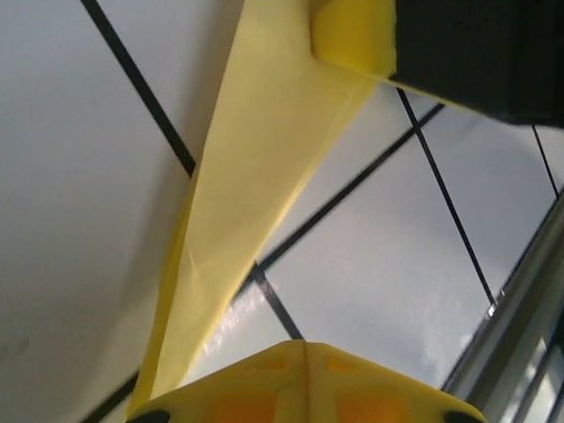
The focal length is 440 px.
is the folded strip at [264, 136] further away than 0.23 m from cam nope
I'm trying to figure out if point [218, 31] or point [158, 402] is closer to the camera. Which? point [158, 402]
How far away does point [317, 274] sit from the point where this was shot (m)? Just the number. 0.152
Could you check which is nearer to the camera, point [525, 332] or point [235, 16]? point [235, 16]
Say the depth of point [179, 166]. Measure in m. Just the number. 0.125
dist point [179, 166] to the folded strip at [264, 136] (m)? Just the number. 0.031
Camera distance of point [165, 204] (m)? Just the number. 0.122
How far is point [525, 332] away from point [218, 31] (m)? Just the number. 0.220
